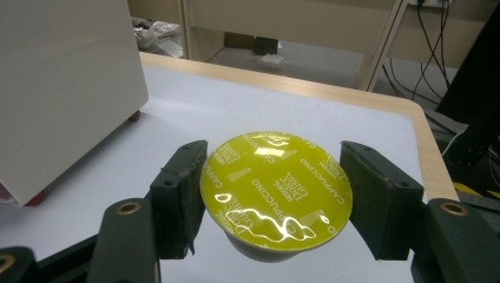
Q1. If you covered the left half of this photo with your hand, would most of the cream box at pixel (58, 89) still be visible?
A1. No.

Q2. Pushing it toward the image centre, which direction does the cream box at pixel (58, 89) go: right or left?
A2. Right.

